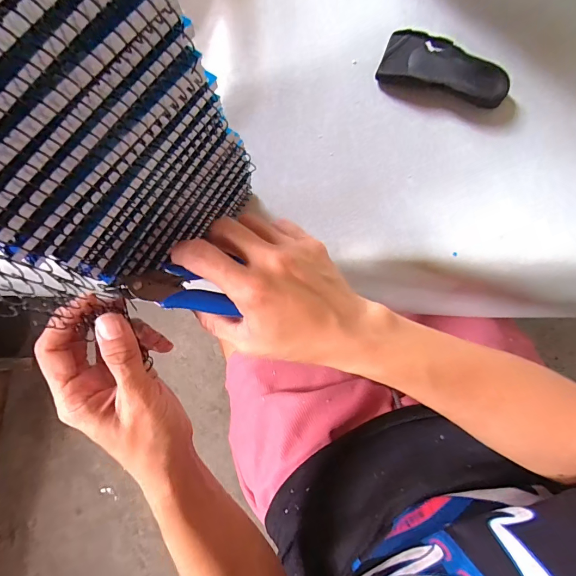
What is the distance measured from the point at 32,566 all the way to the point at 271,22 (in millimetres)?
1352

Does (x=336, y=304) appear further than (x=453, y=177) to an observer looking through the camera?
No

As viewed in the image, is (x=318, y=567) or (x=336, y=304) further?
(x=318, y=567)

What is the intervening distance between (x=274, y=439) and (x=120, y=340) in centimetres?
25.7

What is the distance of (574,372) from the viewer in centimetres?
109.2

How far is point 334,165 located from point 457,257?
137 mm

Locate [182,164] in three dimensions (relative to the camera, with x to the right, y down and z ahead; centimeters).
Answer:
(-6.5, -7.6, 21.7)

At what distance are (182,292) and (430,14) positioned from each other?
38.0 cm

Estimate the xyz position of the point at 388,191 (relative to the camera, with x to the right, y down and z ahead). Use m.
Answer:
(0.092, -0.088, 0.325)

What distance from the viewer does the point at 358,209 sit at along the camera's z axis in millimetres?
319

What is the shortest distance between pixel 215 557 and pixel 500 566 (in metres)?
0.177

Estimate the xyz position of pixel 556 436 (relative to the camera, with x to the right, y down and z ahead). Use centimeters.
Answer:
(16.6, 9.2, 21.8)

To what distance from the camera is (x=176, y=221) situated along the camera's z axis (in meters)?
0.242

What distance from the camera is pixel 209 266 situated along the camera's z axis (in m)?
0.197

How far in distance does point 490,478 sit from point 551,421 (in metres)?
0.093

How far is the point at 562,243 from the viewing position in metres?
0.308

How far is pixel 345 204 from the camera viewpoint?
32.0 centimetres

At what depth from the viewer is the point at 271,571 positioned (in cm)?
28.5

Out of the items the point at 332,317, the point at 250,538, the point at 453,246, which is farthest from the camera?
the point at 453,246

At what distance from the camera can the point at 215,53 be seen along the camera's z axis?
0.350 metres

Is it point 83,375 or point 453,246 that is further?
point 453,246

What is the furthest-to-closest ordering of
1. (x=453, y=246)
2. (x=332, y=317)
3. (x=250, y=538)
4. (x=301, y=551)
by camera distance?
(x=301, y=551) → (x=453, y=246) → (x=250, y=538) → (x=332, y=317)

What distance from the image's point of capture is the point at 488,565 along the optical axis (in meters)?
0.197
